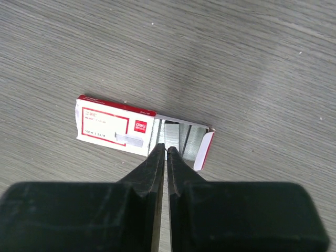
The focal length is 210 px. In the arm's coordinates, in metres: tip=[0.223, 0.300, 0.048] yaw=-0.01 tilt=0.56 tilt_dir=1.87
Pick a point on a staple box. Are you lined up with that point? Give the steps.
Staple box: at (105, 126)
Going straight down, the gripper lands at: (170, 138)
Error right in the picture: about -0.056 m
Error up in the picture: about 0.007 m
Picture right, in the arm's axes = (cos(yaw), sin(yaw)) = (cos(-0.01), sin(-0.01)) = (1.000, -0.010)
Picture up, in the arm's axes = (-sin(yaw), cos(yaw)) = (0.010, 1.000)
Move = error right * picture right + error up * picture up = -0.056 * (1.000, -0.010) + 0.007 * (0.010, 1.000) = (-0.056, 0.008) m
Target = tip + move = (0.223, 0.300) + (-0.056, 0.008) = (0.167, 0.308) m
Distance to move = sqrt((-0.056)^2 + 0.008^2) = 0.057 m
Lined up (within 0.02 m)? 0.057 >= 0.02, so no
